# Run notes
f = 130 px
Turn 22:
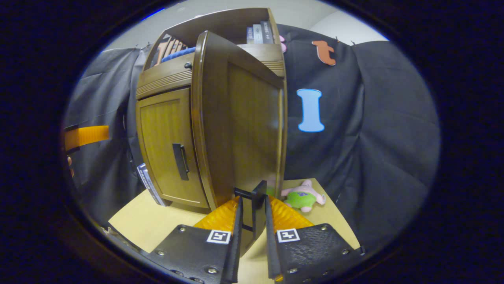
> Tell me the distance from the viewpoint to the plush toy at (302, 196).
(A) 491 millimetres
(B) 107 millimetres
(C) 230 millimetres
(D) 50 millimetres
A
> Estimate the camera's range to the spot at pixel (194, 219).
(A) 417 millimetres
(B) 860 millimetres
A
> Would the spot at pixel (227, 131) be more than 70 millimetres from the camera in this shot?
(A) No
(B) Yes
B
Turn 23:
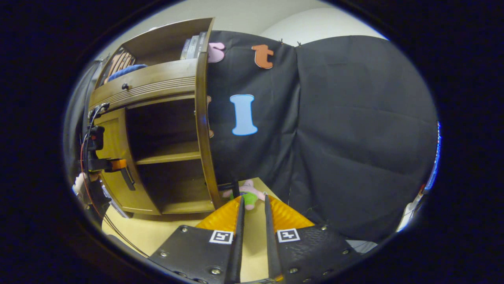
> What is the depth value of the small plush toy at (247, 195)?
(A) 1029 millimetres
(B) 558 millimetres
B
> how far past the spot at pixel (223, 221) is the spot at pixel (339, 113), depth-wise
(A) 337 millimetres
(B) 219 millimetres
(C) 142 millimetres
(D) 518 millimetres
D
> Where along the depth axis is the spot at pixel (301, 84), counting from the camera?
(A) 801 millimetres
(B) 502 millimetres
A
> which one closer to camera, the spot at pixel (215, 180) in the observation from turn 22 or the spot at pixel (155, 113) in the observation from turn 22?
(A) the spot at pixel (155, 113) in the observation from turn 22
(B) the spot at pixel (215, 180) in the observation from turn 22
B
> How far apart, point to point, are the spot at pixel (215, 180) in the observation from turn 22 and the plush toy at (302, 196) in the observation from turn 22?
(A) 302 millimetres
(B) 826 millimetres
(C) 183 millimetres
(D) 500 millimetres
D
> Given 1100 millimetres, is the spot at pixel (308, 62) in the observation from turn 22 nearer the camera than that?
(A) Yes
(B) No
A
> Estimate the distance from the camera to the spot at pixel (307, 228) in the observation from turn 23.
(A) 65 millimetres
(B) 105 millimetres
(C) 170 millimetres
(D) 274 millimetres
A
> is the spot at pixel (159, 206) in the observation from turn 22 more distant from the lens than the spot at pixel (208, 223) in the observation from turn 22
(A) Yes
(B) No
A
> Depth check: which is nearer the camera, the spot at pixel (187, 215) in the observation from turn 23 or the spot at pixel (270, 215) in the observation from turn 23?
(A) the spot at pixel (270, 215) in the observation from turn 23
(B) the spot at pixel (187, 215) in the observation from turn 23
A
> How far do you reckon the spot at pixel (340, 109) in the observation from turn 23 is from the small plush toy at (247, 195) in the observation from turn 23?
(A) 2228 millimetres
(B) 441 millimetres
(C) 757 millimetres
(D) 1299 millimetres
C
